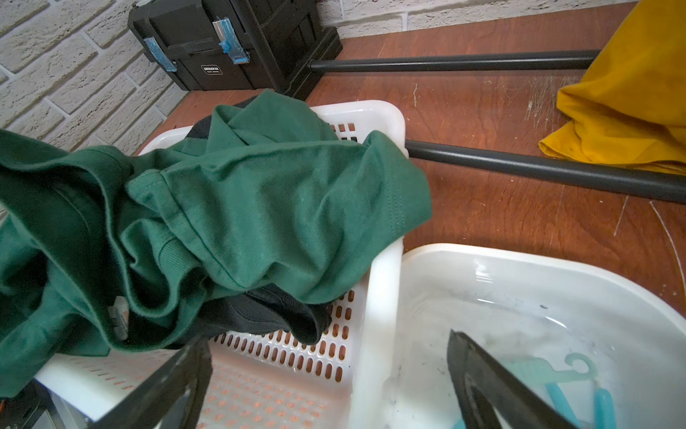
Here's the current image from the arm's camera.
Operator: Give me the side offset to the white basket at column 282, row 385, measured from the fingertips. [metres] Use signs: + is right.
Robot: -0.043
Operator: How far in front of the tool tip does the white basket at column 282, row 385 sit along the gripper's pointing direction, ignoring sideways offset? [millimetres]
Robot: 61
